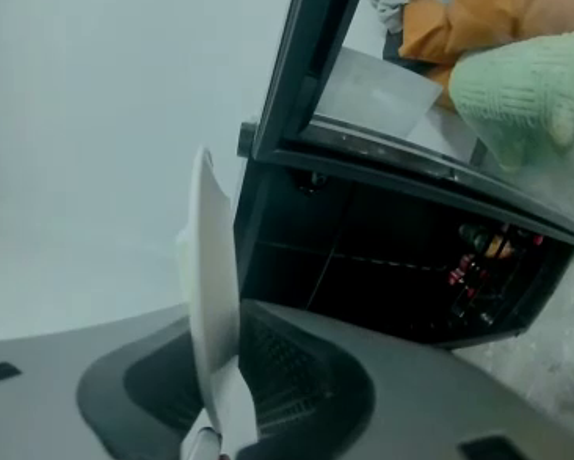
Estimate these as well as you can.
Prompt: Report the depth value at the surface at [54, 193]. (Unit: cm) Answer in JSON.
Response: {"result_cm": 66.0}

Prompt: what is distance of the surface at [364, 181] to the camera
(Unit: cm) Answer in JSON.
Response: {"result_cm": 23.0}

Prompt: Estimate the distance from the camera to the surface at [377, 138]. (Unit: cm) Answer in JSON.
Response: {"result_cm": 21.5}

Prompt: Which of these is closer to the viewer: the surface at [98, 143] or the surface at [290, 99]? Answer in JSON.
Response: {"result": "surface at [290, 99]"}

Prompt: Under 20 centimetres from the camera, the surface at [375, 3]? Answer in JSON.
Response: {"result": false}

Prompt: Find the depth of the surface at [270, 40]. (Unit: cm) Answer in JSON.
Response: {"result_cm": 55.7}

